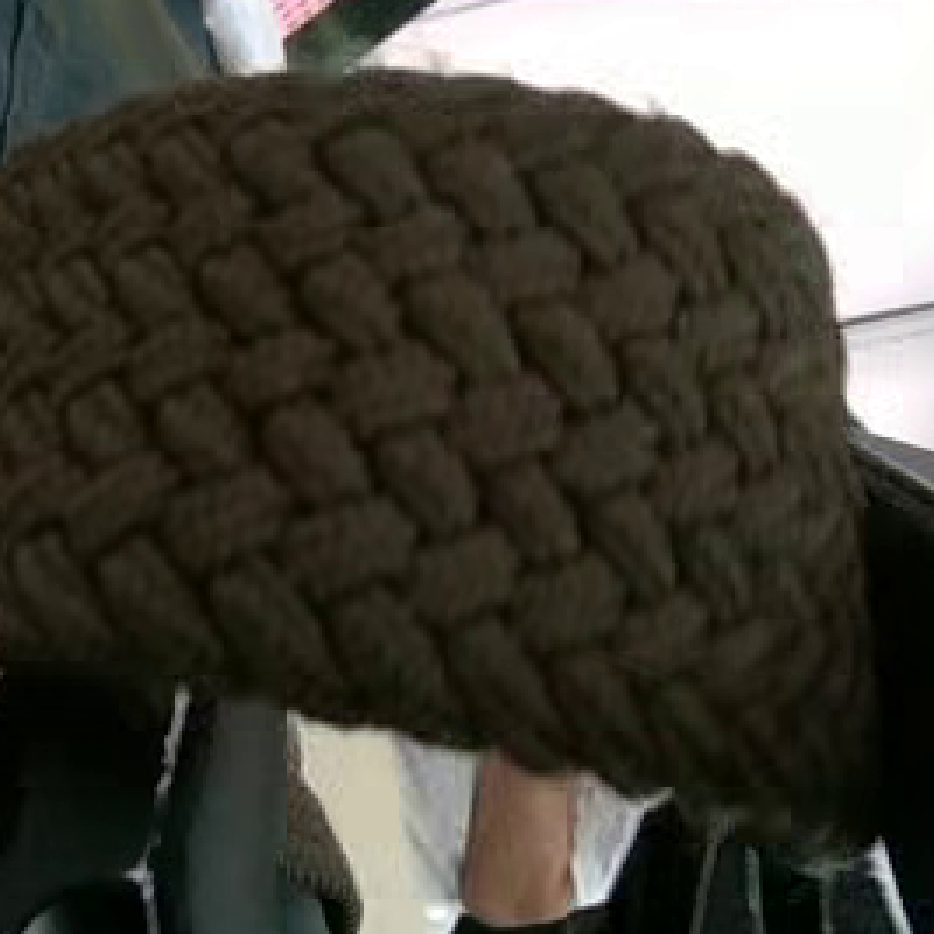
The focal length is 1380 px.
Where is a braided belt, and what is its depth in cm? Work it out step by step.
Location: (355, 435)
Edge pixels: (239, 695), (294, 78)
Apparent span = √((294 − 239)² + (695 − 78)²) = 619 px
Real span ≈ 3.1 cm
Depth = focal length × real span / apparent span = 1380 × 3.1 / 619 = 6.9 cm
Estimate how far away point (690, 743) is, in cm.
6.7
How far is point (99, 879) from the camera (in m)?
0.061
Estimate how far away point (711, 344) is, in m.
0.069
